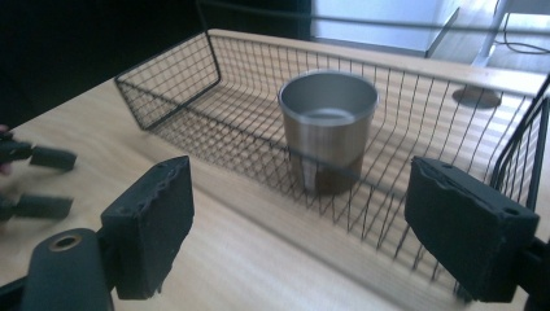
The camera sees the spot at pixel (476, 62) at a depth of 1.528 metres.
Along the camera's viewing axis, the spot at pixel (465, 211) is 0.069 metres out.
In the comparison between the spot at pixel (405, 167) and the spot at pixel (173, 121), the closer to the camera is the spot at pixel (405, 167).
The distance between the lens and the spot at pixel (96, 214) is 0.281 metres.
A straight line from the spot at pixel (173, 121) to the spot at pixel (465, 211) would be 0.367 metres long.
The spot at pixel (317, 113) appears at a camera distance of 0.268 metres.
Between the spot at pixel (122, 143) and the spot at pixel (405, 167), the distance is 0.336 metres.
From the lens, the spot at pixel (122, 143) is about 0.363 metres away.
